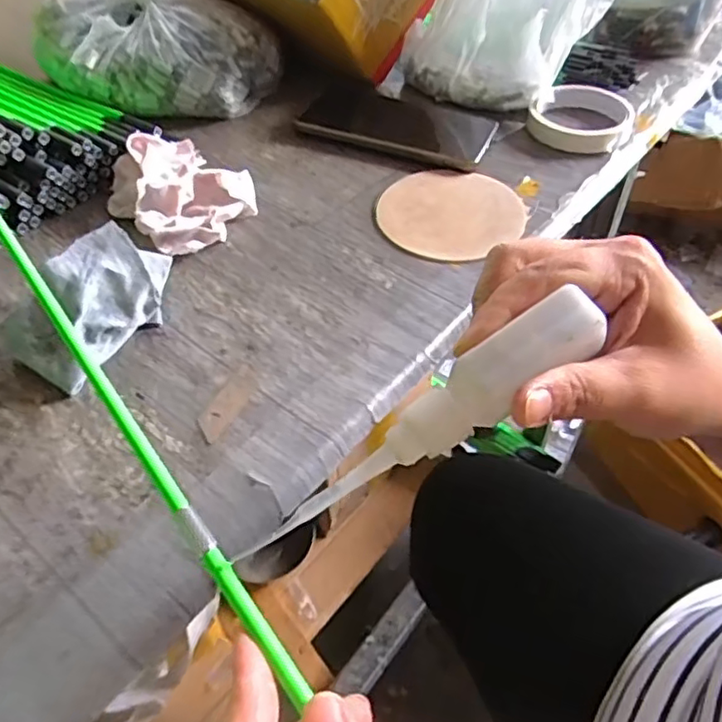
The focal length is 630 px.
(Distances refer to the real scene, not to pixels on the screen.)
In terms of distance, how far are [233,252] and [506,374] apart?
0.268 metres

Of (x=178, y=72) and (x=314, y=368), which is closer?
(x=314, y=368)

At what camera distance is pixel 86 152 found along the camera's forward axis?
450 mm

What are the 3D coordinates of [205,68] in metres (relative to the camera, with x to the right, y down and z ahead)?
(-0.126, -0.238, 0.500)

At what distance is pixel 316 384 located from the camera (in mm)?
351

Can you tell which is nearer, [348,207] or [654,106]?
[348,207]

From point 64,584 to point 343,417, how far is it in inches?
5.62

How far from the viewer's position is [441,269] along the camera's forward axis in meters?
0.409

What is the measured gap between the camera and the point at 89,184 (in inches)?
18.29

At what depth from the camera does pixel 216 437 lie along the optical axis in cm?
33.2

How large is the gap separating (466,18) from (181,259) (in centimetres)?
32.9

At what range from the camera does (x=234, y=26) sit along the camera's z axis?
0.514 m

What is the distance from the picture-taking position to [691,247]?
1412 millimetres

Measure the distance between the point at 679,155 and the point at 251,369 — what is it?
4.009 ft

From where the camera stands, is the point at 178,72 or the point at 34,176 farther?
the point at 178,72

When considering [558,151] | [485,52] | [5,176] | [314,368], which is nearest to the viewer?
[314,368]

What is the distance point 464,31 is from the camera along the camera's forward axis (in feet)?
1.734

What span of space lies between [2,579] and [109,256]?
0.541 feet

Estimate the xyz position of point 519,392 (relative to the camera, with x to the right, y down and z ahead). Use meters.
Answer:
(0.053, 0.010, 0.206)

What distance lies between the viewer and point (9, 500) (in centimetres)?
31.3

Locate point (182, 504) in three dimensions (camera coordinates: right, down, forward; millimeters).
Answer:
(-61, 49, 226)

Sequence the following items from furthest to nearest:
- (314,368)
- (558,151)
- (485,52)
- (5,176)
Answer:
1. (485,52)
2. (558,151)
3. (5,176)
4. (314,368)

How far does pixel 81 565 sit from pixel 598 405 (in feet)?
0.754
